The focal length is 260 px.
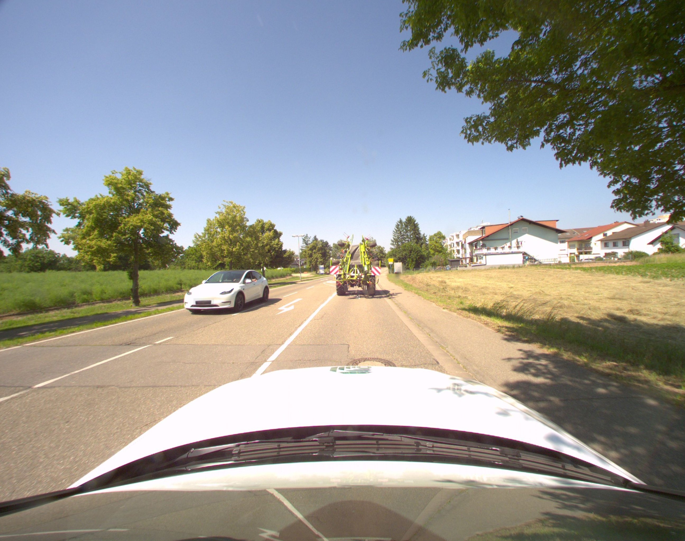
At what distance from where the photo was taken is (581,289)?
20007mm

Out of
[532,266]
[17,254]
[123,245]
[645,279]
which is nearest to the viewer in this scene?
[17,254]

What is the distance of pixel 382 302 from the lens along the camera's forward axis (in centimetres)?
1168

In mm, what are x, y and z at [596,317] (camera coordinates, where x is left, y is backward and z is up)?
(-10780, -11068, -2067)

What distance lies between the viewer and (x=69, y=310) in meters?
17.5

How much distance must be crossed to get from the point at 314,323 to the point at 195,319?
407 centimetres

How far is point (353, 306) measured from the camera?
10810 mm

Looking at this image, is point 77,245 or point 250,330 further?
point 77,245

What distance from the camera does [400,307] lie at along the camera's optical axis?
10.2m

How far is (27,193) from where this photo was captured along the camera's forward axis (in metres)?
9.60

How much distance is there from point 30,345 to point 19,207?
6.64 metres

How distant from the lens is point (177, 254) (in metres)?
15.6

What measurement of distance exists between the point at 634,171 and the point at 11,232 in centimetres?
1713

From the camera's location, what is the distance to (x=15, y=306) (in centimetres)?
1549

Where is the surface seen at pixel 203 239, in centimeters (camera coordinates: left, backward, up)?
(1317, -2351, 270)

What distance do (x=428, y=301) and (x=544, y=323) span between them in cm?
482

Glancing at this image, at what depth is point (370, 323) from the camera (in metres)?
7.35

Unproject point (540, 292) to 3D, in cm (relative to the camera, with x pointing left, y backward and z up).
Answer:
(-1384, -1832, -167)

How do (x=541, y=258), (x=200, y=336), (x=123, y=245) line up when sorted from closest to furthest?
(x=200, y=336), (x=123, y=245), (x=541, y=258)

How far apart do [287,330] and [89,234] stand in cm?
1489

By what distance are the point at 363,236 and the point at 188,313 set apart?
336 inches

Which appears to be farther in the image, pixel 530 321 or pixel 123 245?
pixel 123 245

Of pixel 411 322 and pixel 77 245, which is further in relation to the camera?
pixel 77 245
